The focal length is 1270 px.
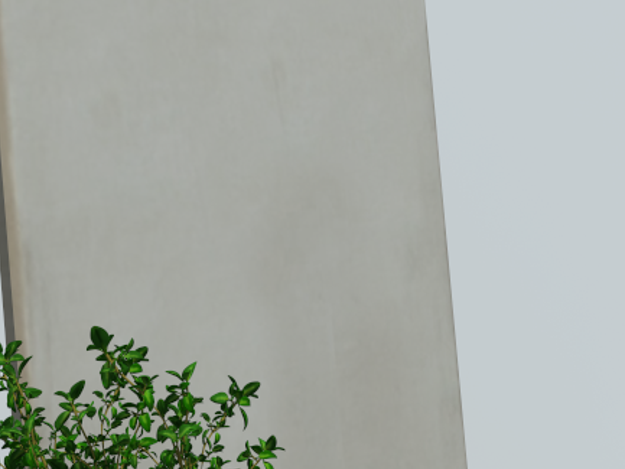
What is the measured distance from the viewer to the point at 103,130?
155cm

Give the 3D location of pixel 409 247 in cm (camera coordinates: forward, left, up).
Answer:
(180, -14, -2)

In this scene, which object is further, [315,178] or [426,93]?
[426,93]

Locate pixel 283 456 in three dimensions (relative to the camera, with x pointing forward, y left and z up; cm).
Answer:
(167, 4, -29)

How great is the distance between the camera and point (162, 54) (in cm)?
160

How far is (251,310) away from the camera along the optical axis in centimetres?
166

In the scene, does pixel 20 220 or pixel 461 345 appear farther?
pixel 461 345

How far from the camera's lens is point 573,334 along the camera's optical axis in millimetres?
2092

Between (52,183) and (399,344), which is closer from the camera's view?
(52,183)

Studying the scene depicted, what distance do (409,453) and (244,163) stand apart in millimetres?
473

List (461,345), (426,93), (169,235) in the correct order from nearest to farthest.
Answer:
(169,235) → (426,93) → (461,345)

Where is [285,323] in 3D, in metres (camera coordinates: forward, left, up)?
(1.68, 0.03, -0.12)

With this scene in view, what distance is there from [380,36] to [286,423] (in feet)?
1.81

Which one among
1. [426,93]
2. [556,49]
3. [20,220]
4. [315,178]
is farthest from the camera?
[556,49]

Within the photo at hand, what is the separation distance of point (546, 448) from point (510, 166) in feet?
1.50

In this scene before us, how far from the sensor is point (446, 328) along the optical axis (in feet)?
6.00

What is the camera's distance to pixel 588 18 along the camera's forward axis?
2.14 m

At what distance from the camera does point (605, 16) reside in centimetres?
217

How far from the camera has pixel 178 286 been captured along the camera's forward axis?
63.0 inches

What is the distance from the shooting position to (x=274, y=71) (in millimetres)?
1689

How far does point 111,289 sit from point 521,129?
799mm

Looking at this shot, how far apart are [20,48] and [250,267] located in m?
0.40

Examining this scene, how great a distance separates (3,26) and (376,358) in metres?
0.66
